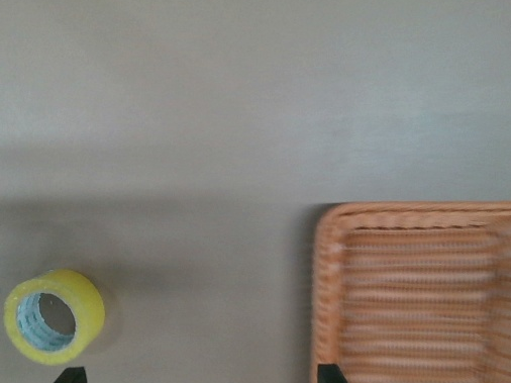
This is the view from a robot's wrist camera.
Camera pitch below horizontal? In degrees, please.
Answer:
about 88°
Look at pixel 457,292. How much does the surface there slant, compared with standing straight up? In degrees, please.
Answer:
about 85°
